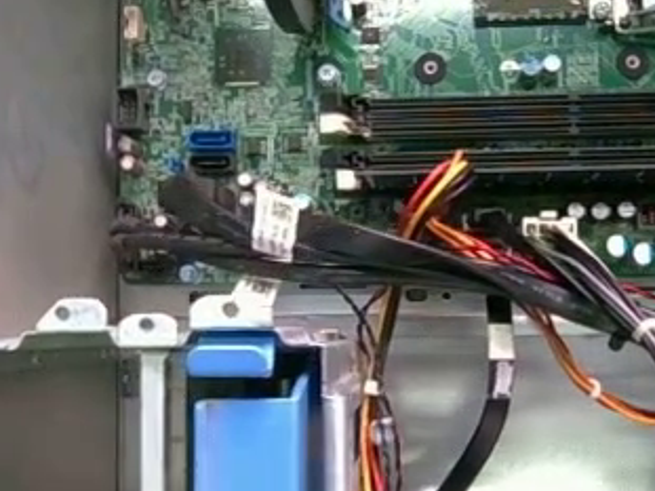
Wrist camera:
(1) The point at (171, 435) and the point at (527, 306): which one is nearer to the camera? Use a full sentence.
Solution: In the depth comparison of the point at (171, 435) and the point at (527, 306), the closer one is the point at (171, 435).
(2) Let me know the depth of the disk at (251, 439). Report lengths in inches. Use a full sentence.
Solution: Judging by eye, the disk at (251, 439) is 6.7 inches from the camera.
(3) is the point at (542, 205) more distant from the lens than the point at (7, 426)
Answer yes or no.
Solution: yes
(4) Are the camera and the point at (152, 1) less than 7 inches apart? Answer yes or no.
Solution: no
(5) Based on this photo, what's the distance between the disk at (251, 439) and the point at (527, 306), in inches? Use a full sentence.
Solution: Between the disk at (251, 439) and the point at (527, 306), the distance is 4.5 inches.
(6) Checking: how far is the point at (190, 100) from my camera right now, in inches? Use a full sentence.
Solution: Along the camera's viewing axis, the point at (190, 100) is 12.8 inches out.
